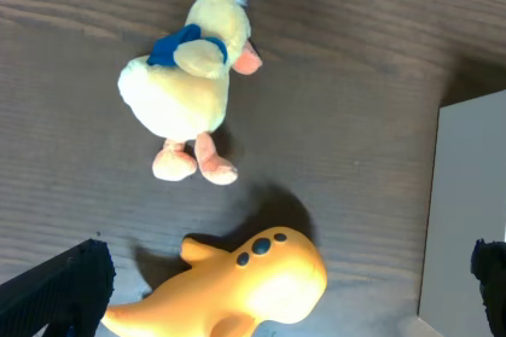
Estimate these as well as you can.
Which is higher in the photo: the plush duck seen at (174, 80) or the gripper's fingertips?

the plush duck seen at (174, 80)

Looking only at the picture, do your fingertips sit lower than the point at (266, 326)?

no

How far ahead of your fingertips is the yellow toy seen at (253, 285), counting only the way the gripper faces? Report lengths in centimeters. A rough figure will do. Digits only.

11

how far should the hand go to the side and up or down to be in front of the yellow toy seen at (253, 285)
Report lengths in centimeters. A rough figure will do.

2 left, 14 down

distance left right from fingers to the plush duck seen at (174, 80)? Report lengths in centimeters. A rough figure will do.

8 left

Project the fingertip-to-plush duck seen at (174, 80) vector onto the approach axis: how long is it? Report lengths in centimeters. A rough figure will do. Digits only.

18

